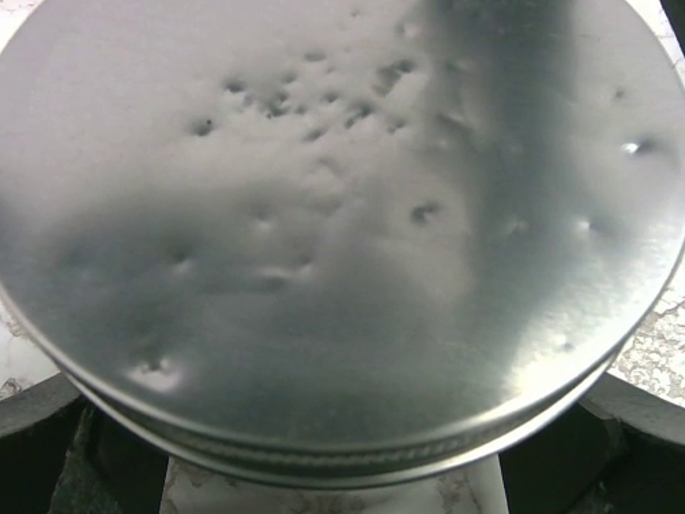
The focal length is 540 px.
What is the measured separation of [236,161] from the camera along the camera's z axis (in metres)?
0.061

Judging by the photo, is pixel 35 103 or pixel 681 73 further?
pixel 681 73

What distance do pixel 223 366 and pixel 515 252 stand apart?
3.2cm

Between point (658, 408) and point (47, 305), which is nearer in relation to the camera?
point (47, 305)

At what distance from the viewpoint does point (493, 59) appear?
0.066 m

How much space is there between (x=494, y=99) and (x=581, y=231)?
0.019m

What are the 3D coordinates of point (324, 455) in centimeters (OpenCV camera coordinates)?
(-0.2, 1.8, 4.8)

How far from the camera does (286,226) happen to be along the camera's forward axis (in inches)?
2.27

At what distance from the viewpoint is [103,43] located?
68mm

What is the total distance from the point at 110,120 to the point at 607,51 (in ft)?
0.200

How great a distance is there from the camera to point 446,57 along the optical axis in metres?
0.066

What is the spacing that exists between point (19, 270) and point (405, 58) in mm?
50

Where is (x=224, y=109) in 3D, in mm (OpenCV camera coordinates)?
(-14, -17, 64)

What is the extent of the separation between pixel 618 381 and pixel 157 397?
8.1cm

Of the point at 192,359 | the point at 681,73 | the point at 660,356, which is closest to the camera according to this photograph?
the point at 192,359

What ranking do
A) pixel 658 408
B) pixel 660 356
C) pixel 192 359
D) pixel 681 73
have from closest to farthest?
1. pixel 192 359
2. pixel 658 408
3. pixel 660 356
4. pixel 681 73

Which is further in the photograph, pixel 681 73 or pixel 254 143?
pixel 681 73

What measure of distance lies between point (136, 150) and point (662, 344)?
0.508 ft

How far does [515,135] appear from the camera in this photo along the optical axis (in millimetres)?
61

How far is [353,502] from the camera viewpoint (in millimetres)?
50

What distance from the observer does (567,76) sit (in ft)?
0.211

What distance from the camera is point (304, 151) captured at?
0.061 m

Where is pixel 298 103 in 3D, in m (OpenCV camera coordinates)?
(-0.005, -0.018, 0.064)
